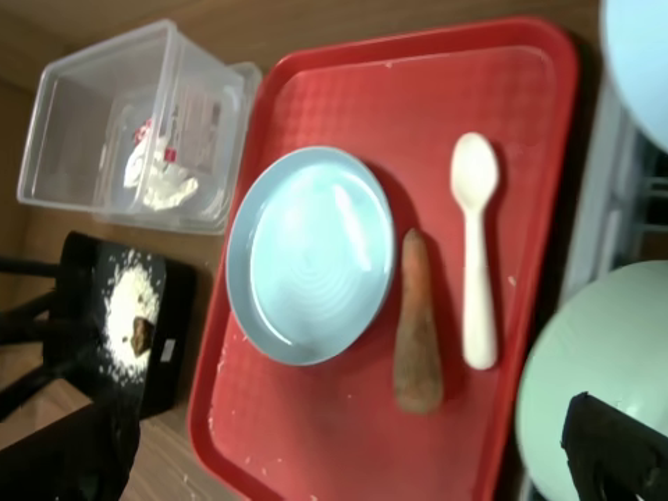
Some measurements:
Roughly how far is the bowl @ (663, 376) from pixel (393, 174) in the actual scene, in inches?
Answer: 10.0
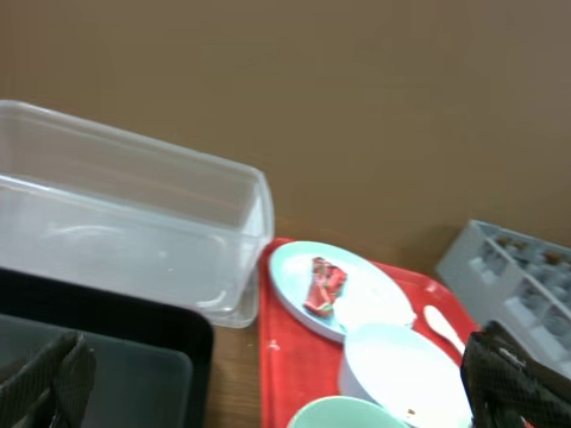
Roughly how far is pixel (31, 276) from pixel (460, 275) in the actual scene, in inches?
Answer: 22.1
